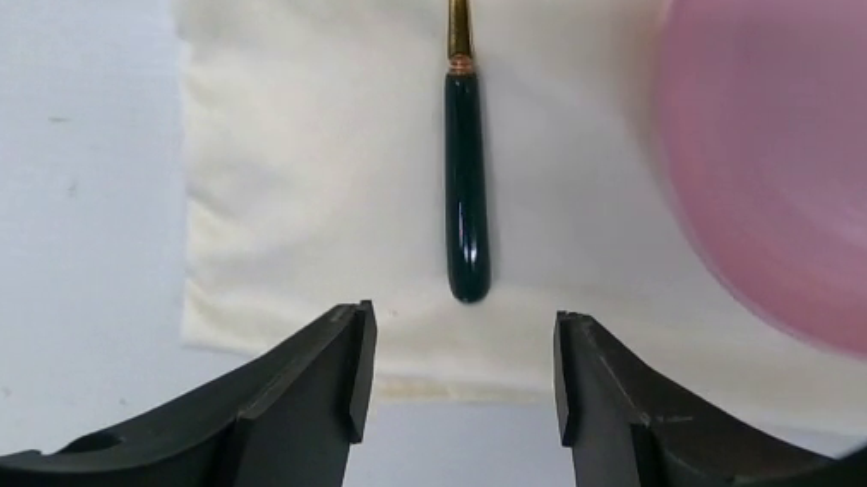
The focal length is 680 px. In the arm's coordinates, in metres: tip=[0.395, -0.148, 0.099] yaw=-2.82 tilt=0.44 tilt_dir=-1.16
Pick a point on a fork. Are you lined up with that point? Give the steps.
Fork: pixel (468, 177)
Spot straight below the gripper: (480, 198)
Offset right in the picture ≈ -0.004 m
Offset up in the picture ≈ 0.008 m
Picture right, in the arm's axes = (cos(yaw), sin(yaw)) = (cos(-2.82), sin(-2.82)) = (-0.949, -0.316)
Picture up, in the arm's axes = (-sin(yaw), cos(yaw)) = (0.316, -0.949)
Move = offset right × picture right + offset up × picture up = -0.004 × (-0.949, -0.316) + 0.008 × (0.316, -0.949) = (0.006, -0.006) m
New position = tip + move = (0.395, -0.148) + (0.006, -0.006) = (0.401, -0.154) m
Distance to move = √(0.006² + (-0.006)²) = 0.008 m
Lined up (within 0.02 m)? 0.008 < 0.02, so yes
